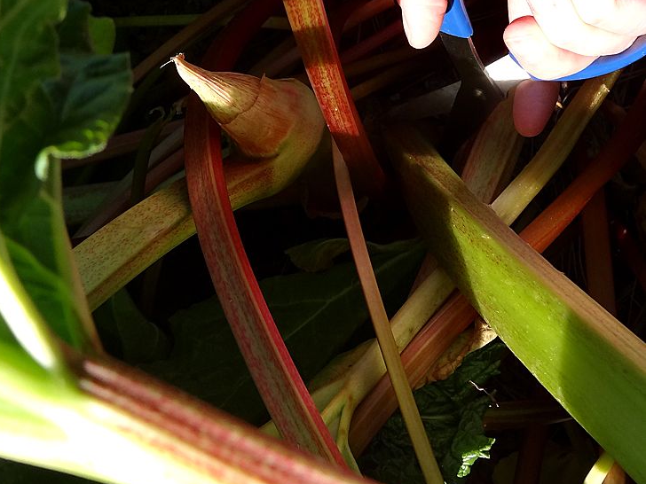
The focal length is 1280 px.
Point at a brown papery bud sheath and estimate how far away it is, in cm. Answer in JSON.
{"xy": [256, 108], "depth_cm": 60.4}
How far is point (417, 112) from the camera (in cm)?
73.6
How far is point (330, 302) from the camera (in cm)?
69.6
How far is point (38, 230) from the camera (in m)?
0.45
